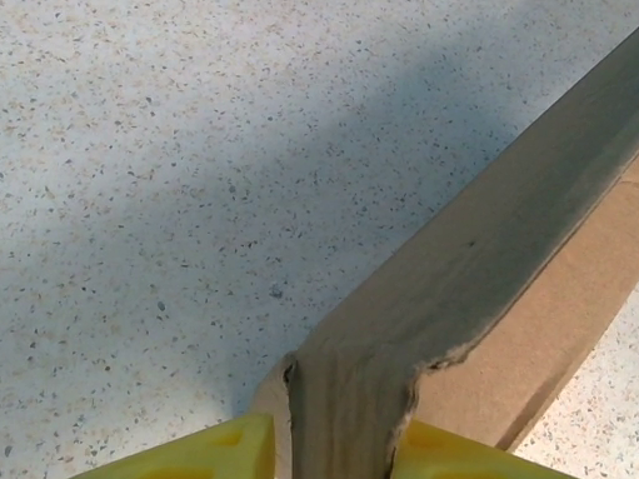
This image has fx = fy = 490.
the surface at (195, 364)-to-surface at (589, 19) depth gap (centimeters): 22.1
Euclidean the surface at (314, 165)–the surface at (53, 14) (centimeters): 20.5
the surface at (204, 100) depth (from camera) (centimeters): 32.9
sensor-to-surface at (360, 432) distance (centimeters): 7.5
